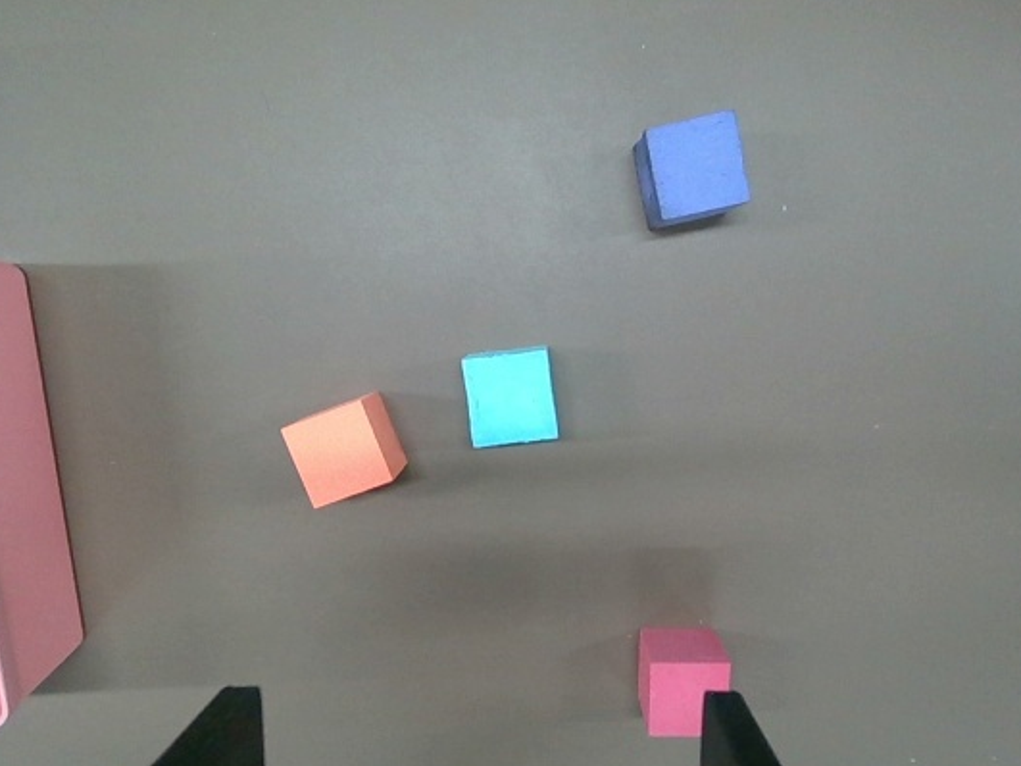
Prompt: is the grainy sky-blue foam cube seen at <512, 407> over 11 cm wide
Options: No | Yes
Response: No

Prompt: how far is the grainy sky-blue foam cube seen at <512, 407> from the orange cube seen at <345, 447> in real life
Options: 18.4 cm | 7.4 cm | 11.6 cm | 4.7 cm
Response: 11.6 cm

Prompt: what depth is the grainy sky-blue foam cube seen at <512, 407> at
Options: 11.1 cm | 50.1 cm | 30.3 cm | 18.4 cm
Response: 50.1 cm

